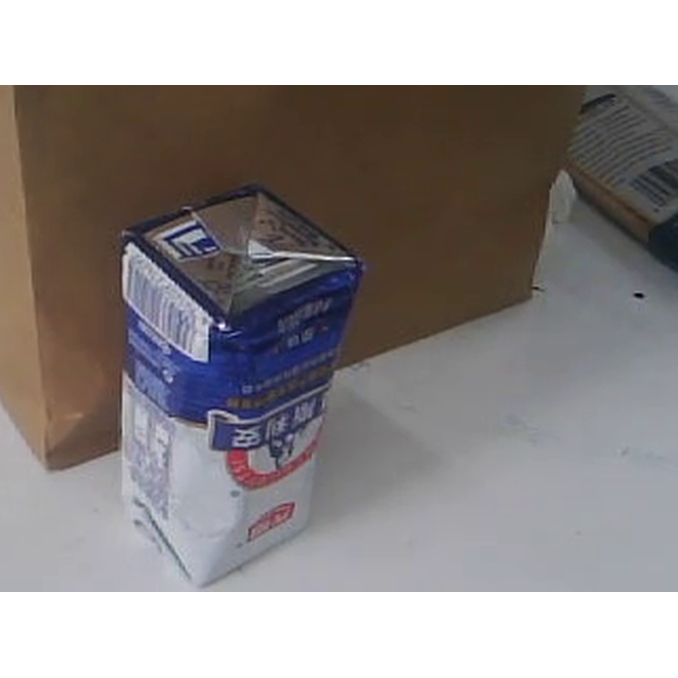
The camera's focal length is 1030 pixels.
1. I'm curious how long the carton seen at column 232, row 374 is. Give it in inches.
4.2
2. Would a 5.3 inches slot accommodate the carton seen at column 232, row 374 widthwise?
Yes
